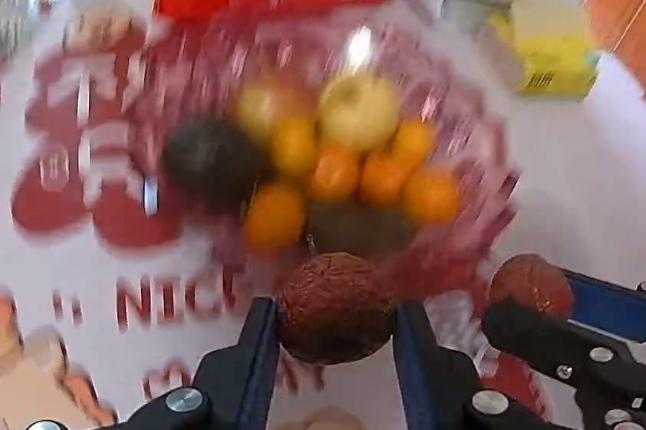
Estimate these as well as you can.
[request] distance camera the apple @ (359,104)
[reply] 34.4 cm.
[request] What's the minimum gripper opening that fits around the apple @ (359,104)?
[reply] 6.2 cm.
